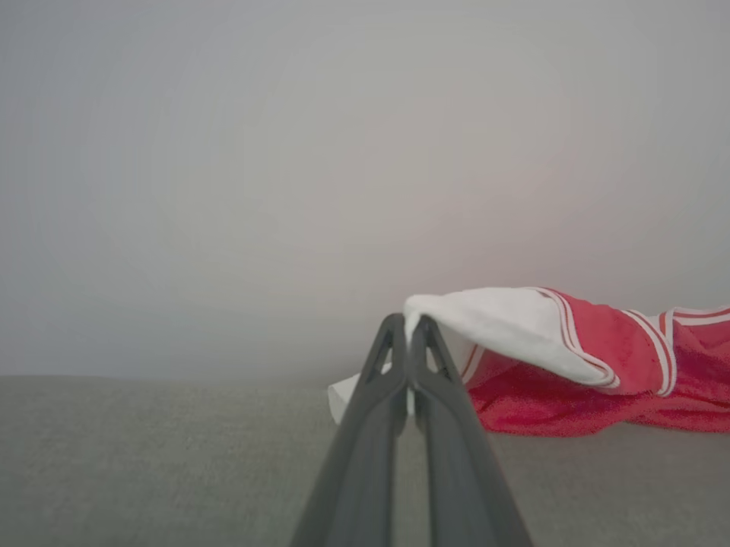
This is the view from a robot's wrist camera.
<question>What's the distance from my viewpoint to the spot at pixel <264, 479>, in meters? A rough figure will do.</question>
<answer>About 0.19 m from the camera.</answer>
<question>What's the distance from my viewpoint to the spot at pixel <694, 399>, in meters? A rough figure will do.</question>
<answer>About 0.22 m from the camera.</answer>
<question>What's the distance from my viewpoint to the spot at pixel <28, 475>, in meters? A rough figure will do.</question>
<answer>About 0.19 m from the camera.</answer>
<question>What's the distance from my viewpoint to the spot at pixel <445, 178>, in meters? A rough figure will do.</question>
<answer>About 0.31 m from the camera.</answer>
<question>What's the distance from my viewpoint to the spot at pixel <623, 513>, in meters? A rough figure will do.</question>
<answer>About 0.18 m from the camera.</answer>
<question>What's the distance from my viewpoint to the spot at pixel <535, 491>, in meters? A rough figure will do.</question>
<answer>About 0.19 m from the camera.</answer>
